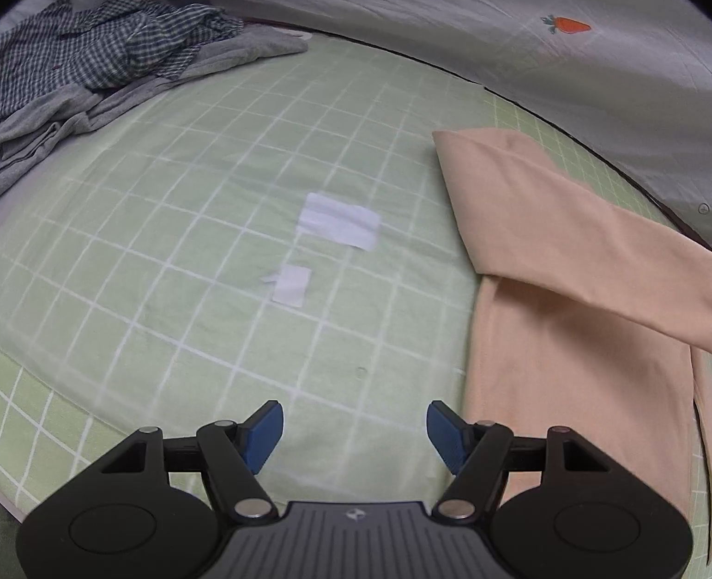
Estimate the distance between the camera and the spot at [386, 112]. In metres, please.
0.346
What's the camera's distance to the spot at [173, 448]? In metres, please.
0.079
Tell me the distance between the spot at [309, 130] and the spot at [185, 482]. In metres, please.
0.304
